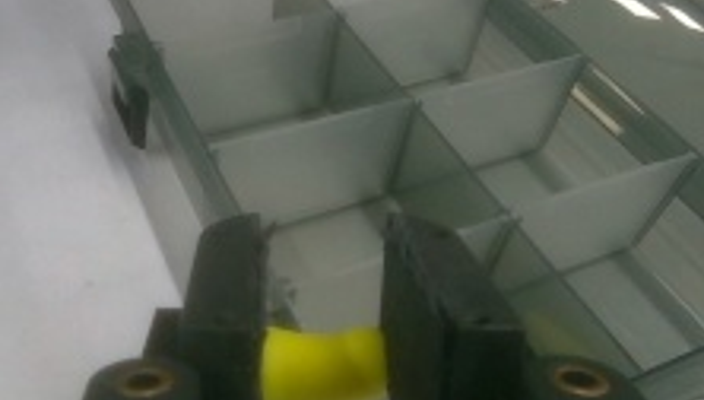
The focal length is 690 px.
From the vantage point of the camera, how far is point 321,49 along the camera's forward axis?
0.241m

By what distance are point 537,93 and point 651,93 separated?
8.3 cm

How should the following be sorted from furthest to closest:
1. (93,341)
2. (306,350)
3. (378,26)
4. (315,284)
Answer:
(378,26), (93,341), (315,284), (306,350)

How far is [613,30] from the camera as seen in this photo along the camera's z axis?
321mm

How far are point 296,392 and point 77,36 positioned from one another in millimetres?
239

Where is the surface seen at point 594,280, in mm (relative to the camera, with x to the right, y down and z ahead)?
(74, 25, 224)

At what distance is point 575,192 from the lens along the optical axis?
0.625ft

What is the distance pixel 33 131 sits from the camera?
0.778ft

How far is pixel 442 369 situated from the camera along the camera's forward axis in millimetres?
73

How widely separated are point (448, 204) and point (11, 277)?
0.432ft

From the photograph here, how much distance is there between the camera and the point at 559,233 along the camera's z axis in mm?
203

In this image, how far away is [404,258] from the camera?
8.8 centimetres

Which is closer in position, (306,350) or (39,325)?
(306,350)

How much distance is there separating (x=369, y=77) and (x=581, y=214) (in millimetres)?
76

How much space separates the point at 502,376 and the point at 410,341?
1.3 centimetres

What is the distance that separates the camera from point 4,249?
0.665 ft

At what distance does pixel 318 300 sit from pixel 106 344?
0.223 feet

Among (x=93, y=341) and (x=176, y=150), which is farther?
(x=176, y=150)

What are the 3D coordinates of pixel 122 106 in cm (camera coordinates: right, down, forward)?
(-7.9, -3.2, 23.1)

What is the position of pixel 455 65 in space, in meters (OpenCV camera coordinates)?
(0.039, -0.053, 0.281)

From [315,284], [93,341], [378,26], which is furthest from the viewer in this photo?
[378,26]

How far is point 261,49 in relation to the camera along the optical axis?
0.754 ft

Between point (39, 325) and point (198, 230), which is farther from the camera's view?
point (198, 230)
